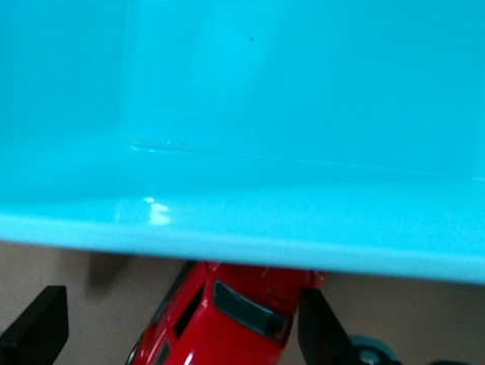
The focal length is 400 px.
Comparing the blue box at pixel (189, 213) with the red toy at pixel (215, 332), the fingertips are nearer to the red toy.
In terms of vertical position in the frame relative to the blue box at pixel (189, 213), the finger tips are further down.
